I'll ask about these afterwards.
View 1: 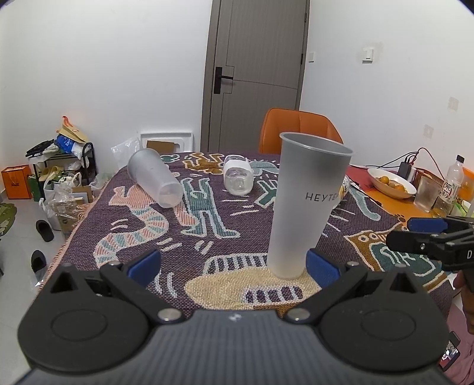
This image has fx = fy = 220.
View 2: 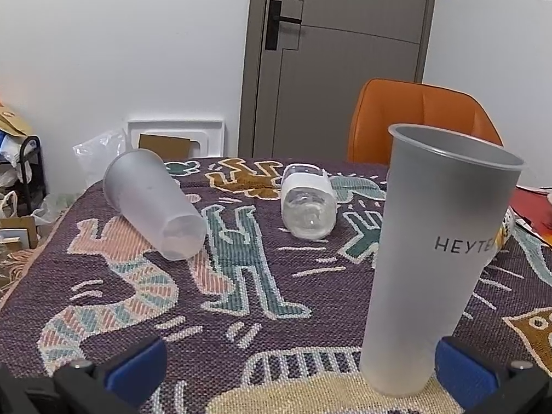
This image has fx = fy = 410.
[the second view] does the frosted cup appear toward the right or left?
Right.

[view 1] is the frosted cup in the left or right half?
Right.

